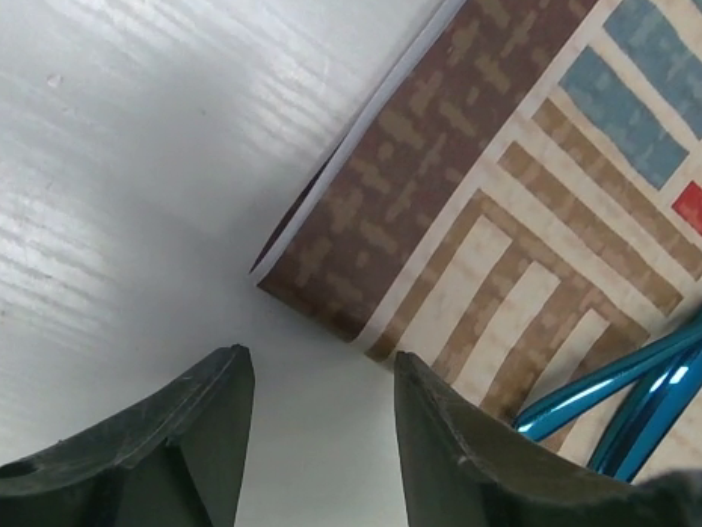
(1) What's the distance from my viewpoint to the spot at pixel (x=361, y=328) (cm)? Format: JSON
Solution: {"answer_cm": 15.0}
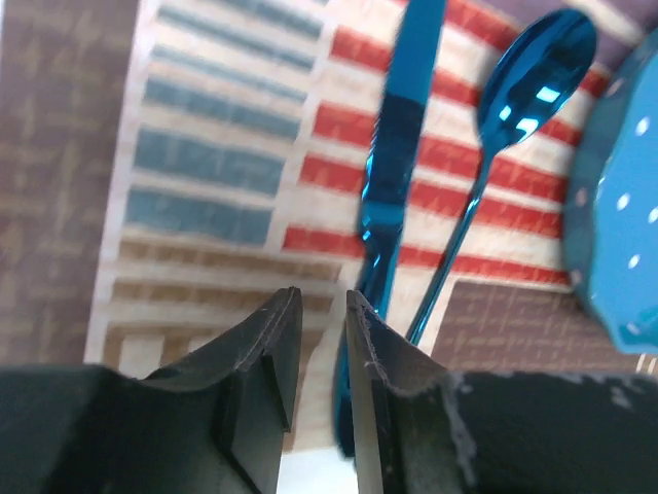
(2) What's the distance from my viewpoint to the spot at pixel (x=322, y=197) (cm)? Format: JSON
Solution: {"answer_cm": 14.6}
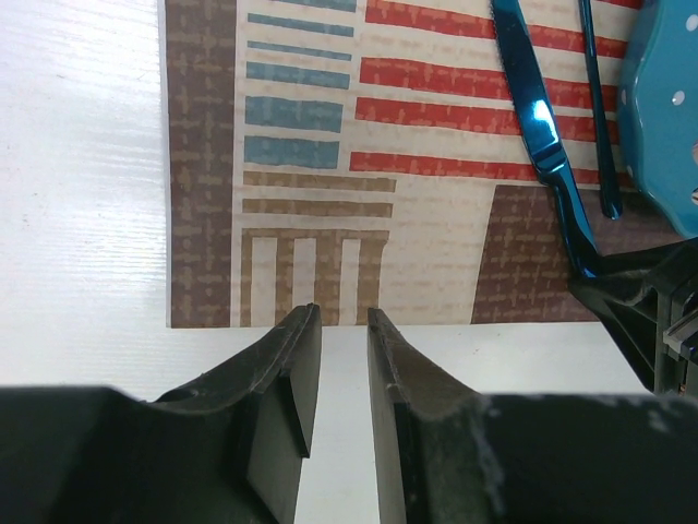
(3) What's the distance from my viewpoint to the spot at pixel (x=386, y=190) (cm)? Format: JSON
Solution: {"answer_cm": 22.5}
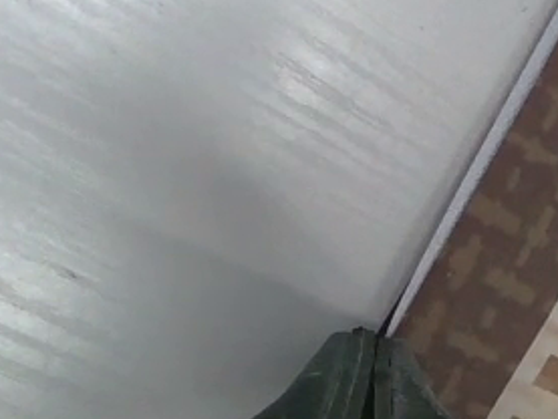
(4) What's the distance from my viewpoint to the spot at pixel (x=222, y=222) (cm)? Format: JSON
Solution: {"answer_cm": 14.4}
